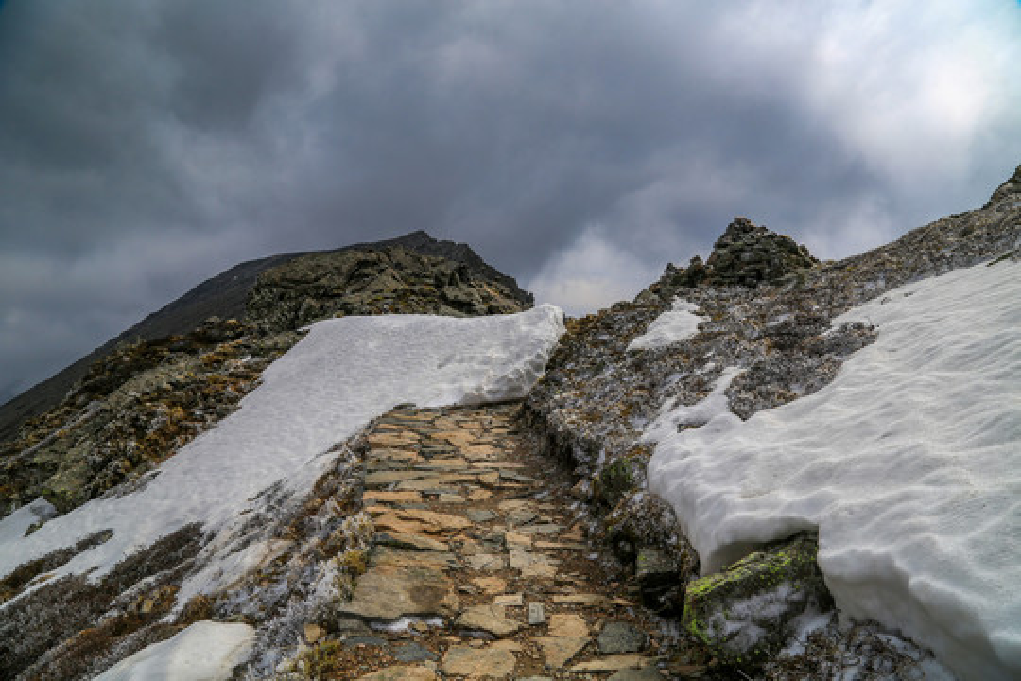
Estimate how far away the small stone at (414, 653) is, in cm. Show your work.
Opposite edges: (392, 654), (438, 655)
Real span ~ 39.6 cm
Apparent span = sqrt((438 - 392)**2 + (655 - 654)**2) = 46 px
Focal length ~ 500 px
Depth = focal length * real span / apparent span = 500 * 39.6 / 46 = 430.4 cm
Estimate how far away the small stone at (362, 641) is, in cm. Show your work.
Opposite edges: (344, 641), (387, 642)
Real span ~ 37.7 cm
Apparent span = sqrt((387 - 344)**2 + (642 - 641)**2) = 43 px
Depth = focal length * real span / apparent span = 500 * 37.7 / 43 = 438.4 cm
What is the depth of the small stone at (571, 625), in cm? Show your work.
Opposite edges: (547, 625), (588, 627)
Real span ~ 39.6 cm
Apparent span = sqrt((588 - 547)**2 + (627 - 625)**2) = 41 px
Depth = focal length * real span / apparent span = 500 * 39.6 / 41 = 482.9 cm
